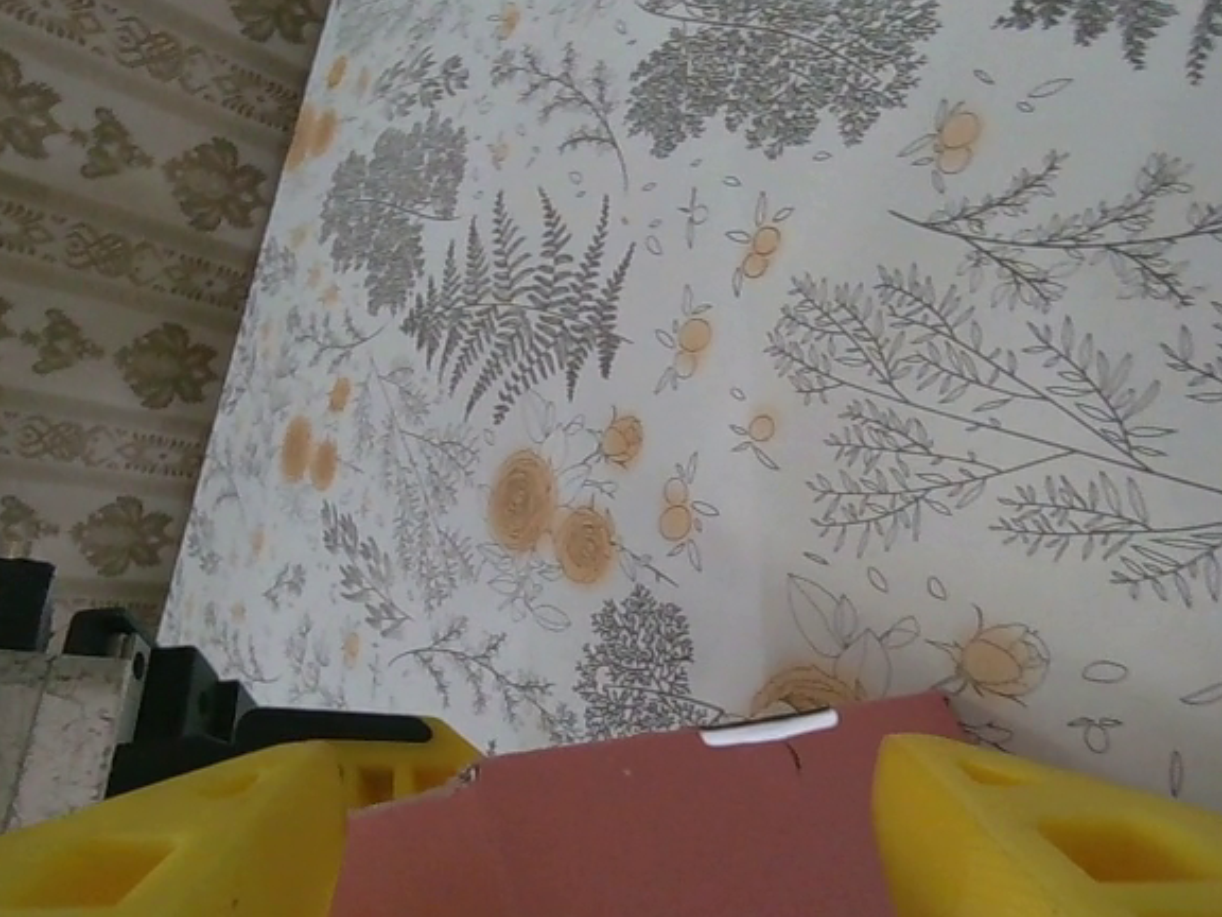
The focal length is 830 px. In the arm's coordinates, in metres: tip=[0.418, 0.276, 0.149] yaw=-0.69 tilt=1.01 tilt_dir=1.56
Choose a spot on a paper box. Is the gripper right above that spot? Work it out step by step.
Paper box: at (673, 850)
Spot straight below the gripper: (1030, 730)
Offset right in the picture ≈ -0.022 m
Offset up in the picture ≈ -0.014 m
Picture right, in the arm's axes = (cos(yaw), sin(yaw)) = (cos(-0.69), sin(-0.69)) = (0.771, -0.637)
Picture up, in the arm's axes = (-sin(yaw), cos(yaw)) = (0.637, 0.771)
Move = offset right * picture right + offset up * picture up = -0.022 * (0.771, -0.637) + (-0.014) * (0.637, 0.771) = (-0.026, 0.003) m
Goal = tip + move = (0.418, 0.276) + (-0.026, 0.003) = (0.392, 0.279) m
Length of the move = sqrt((-0.026)^2 + 0.003^2) = 0.026 m
Lined up (within 0.02 m)? 0.026 >= 0.02, so no
